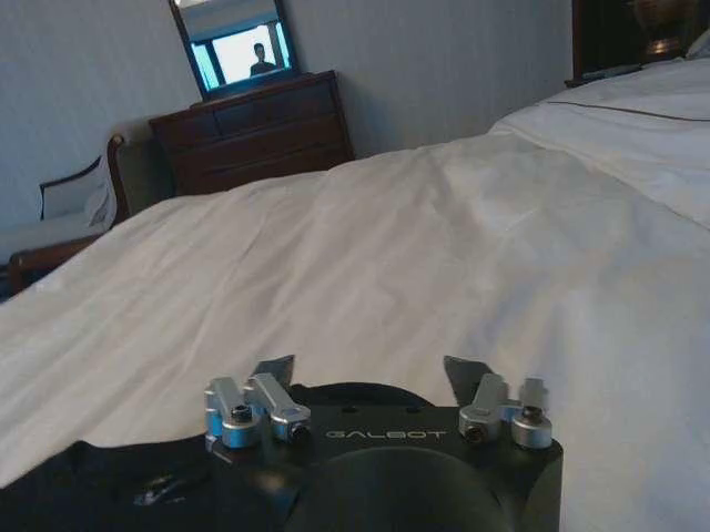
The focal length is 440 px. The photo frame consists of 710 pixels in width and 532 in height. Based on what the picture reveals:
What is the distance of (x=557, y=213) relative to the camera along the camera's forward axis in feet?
1.765

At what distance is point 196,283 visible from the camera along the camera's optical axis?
63.3 centimetres

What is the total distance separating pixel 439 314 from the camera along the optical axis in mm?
424

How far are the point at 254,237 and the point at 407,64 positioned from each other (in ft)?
8.356

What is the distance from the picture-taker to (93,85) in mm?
2930

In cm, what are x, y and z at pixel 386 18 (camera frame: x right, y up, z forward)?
(23.9, 161.1, 276.2)

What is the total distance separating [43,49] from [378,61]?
7.233ft

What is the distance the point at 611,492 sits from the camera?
0.798ft

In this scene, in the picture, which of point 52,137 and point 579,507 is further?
point 52,137

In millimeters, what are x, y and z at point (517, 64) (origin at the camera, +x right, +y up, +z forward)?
(1121, 1366, 2872)

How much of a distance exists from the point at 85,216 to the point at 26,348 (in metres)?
2.471

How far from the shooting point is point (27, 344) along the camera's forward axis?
0.597 m

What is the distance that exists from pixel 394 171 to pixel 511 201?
396 millimetres

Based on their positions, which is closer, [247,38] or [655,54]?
[655,54]

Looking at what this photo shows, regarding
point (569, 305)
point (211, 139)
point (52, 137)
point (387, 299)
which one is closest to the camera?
point (569, 305)

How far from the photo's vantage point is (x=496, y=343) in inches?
14.46

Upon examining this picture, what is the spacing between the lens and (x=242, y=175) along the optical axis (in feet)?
8.857

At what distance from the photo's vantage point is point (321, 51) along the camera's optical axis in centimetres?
284.6

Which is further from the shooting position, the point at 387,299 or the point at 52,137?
the point at 52,137

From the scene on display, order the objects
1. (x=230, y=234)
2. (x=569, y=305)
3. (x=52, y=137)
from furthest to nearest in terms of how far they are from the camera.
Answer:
(x=52, y=137) > (x=230, y=234) > (x=569, y=305)

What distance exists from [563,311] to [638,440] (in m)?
0.136

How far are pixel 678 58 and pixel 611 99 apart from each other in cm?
121.1

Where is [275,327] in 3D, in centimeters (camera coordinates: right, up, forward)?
(-8.2, -6.5, 48.5)
